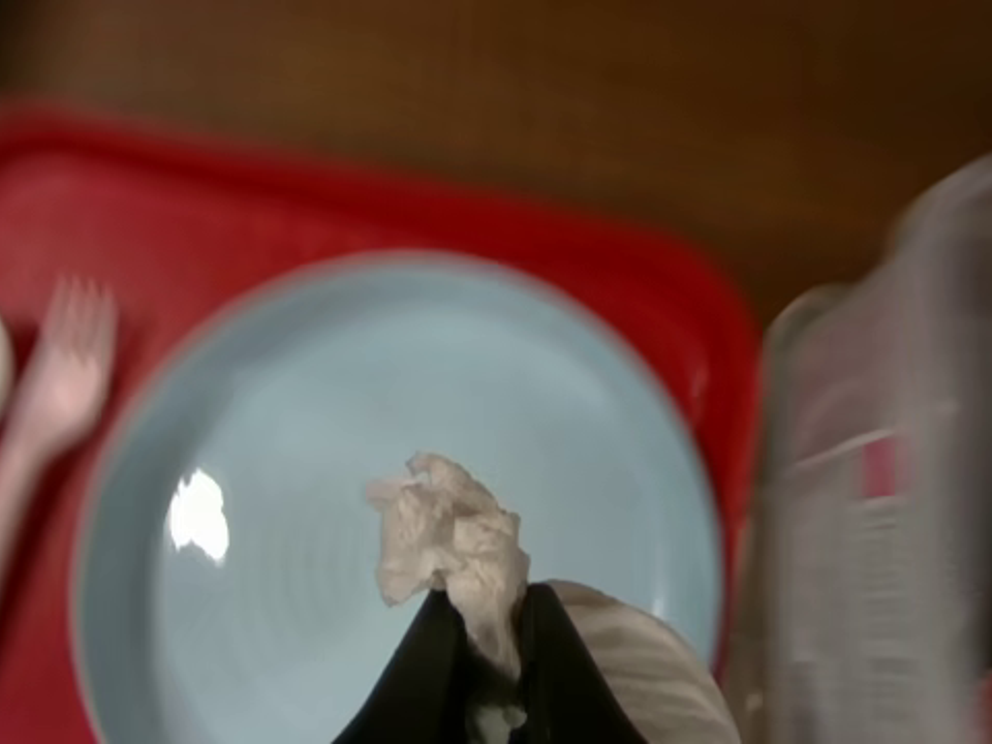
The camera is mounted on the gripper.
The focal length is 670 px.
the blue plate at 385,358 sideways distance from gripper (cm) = left by 4
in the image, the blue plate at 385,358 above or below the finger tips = above
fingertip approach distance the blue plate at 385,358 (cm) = 13
